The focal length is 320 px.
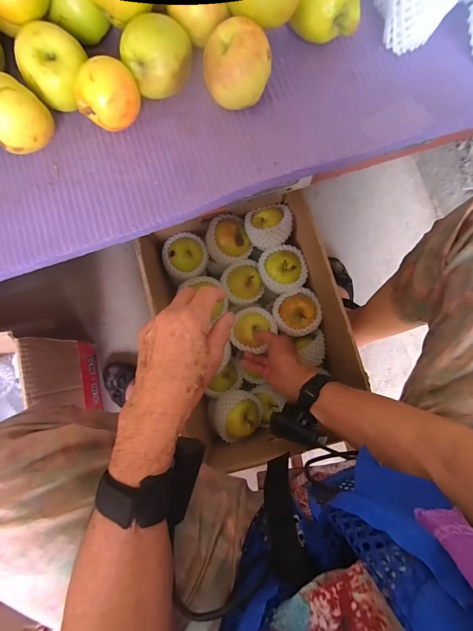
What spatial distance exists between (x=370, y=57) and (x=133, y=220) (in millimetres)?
289

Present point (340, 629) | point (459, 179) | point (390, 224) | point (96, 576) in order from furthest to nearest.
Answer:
point (390, 224)
point (459, 179)
point (96, 576)
point (340, 629)

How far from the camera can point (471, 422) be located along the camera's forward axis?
0.319 meters

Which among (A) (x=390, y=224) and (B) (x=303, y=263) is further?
(A) (x=390, y=224)

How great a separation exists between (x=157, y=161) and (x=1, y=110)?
0.426 ft

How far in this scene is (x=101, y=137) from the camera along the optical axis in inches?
12.67

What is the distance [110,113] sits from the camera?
28.7cm

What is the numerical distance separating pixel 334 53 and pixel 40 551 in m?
0.524

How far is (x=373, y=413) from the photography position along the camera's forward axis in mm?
350

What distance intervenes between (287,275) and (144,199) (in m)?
0.306

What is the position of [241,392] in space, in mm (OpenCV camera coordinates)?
(8, 135, 561)

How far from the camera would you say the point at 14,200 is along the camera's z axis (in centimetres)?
31.5

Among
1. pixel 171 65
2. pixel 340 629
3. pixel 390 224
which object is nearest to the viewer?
pixel 340 629

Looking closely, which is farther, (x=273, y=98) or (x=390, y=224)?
(x=390, y=224)

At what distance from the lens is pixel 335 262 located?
69.9 centimetres

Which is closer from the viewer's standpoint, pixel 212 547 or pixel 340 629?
pixel 340 629

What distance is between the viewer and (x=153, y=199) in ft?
1.017

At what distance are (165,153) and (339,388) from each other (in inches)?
13.04

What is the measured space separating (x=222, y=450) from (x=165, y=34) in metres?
0.533

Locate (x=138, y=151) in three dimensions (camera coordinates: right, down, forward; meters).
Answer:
(-0.098, -0.164, 0.319)

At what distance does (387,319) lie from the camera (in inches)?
19.64

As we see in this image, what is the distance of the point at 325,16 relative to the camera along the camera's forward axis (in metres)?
0.292

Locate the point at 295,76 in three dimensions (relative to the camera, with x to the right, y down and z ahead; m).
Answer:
(0.061, -0.245, 0.327)
